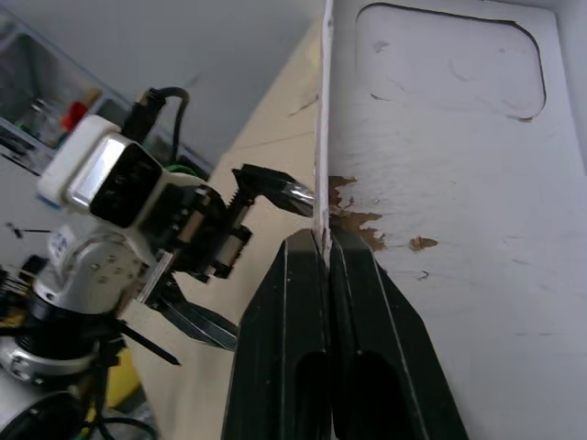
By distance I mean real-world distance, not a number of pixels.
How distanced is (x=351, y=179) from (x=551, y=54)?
4.44 inches

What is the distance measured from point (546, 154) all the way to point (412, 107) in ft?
0.184

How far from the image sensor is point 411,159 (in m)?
0.126

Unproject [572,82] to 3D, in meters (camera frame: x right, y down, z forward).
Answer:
(0.117, -0.056, 0.147)

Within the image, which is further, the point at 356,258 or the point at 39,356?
the point at 39,356

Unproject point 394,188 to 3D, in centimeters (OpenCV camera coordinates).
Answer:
(3.6, -1.0, 12.1)

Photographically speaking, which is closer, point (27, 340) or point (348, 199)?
point (348, 199)

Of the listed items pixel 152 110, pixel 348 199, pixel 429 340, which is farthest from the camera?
pixel 152 110

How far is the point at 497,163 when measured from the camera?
0.132 metres

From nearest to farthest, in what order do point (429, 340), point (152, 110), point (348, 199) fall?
1. point (429, 340)
2. point (348, 199)
3. point (152, 110)

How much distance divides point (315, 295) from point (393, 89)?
0.099 m

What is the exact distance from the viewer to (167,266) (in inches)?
7.92

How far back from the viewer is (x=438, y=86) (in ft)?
0.454

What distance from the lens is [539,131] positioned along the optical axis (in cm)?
14.1

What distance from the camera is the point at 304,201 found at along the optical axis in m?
0.165

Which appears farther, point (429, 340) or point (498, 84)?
point (498, 84)

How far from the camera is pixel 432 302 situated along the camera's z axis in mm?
110

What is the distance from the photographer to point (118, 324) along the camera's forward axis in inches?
11.18

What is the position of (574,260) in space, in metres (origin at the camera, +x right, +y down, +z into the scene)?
(0.096, 0.014, 0.120)

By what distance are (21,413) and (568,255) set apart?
1.046ft

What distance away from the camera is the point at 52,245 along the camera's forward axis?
0.256 m

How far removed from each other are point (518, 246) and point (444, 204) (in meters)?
0.028

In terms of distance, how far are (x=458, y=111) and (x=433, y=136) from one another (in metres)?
0.017
